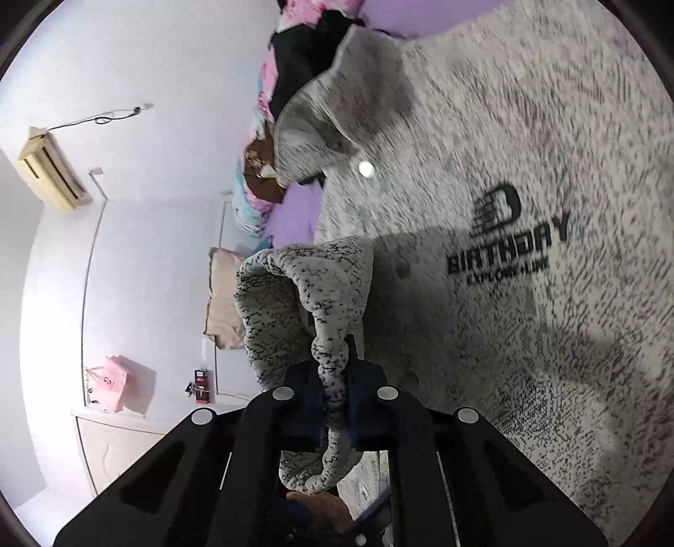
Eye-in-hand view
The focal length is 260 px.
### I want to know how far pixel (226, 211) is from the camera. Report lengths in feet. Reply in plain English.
Close to 6 feet.

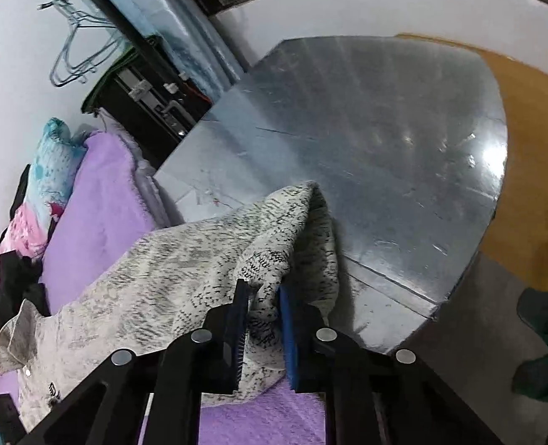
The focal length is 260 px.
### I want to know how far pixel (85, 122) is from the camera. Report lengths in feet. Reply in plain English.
Close to 3 feet.

